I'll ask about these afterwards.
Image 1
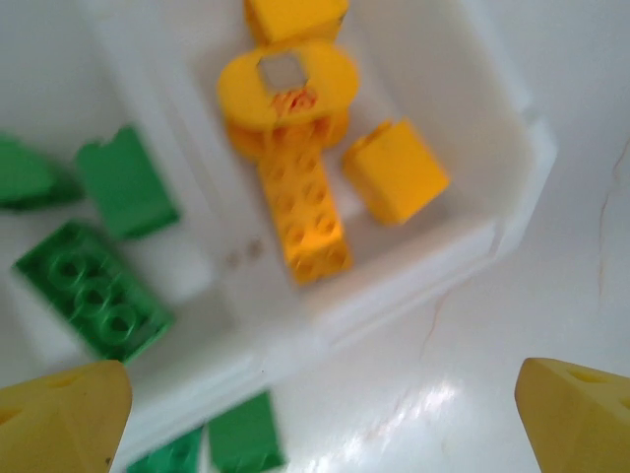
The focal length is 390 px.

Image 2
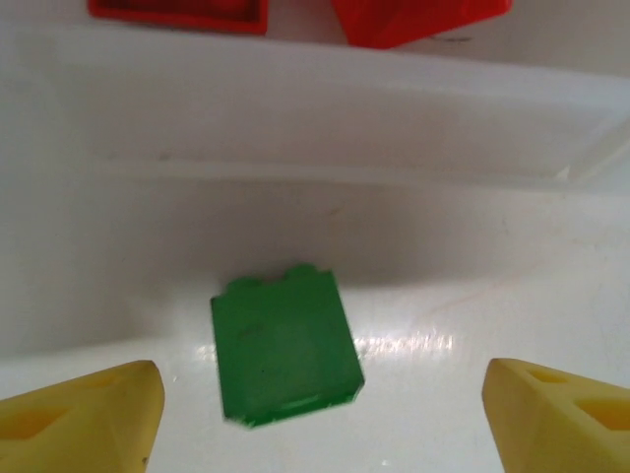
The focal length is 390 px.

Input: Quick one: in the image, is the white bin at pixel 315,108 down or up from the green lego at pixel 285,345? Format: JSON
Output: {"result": "up"}
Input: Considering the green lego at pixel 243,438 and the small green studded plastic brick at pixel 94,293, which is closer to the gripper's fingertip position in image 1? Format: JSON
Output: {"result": "green lego"}
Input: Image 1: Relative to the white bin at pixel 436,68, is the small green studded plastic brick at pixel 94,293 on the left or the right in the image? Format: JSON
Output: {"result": "left"}
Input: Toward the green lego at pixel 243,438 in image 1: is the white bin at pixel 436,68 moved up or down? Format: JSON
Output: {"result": "down"}
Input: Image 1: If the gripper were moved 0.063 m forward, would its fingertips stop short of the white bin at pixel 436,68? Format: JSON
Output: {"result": true}
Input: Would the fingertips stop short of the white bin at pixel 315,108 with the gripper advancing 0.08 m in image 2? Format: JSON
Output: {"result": false}
